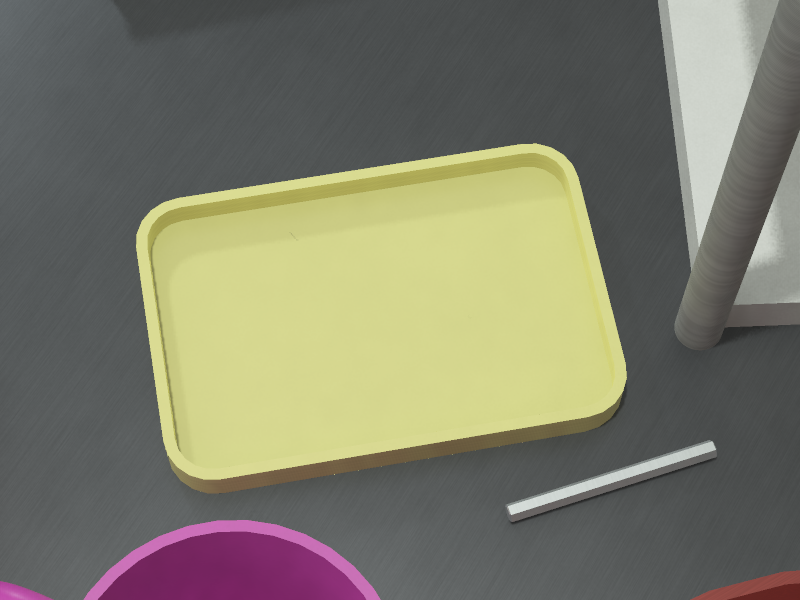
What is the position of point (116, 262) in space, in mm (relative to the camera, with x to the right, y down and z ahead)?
(-88, -12, 602)

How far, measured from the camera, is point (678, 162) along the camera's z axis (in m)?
0.62

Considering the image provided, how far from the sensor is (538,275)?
0.60 meters

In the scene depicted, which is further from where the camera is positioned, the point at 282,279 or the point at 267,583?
the point at 282,279

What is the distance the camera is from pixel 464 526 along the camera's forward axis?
1.857 ft

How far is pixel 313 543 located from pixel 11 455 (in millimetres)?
133

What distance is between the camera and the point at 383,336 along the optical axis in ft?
1.93

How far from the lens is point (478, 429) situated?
1.858 ft

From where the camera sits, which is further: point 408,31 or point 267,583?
point 408,31

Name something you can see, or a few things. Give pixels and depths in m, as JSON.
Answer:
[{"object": "tray", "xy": [376, 317], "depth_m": 0.591}]

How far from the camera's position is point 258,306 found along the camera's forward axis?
0.59 meters

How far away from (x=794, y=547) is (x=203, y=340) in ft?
0.61

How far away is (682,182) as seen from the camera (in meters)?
0.61

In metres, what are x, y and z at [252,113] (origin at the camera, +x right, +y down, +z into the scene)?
(-0.048, -0.060, 0.625)

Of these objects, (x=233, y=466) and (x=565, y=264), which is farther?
(x=565, y=264)

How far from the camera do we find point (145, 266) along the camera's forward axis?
58.8 cm

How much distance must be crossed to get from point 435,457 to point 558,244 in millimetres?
80

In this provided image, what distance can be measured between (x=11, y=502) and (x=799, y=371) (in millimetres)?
239
